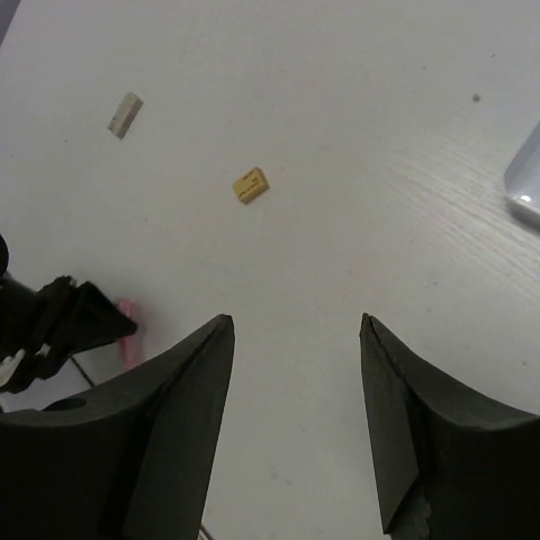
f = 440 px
How should I move, left or right, to get my gripper in line with the small tan eraser @ (251, 186)?
left
Distance from the jaw tips to the small tan eraser @ (251, 186) along the approach axis? (Unit: millimetres)
266 mm
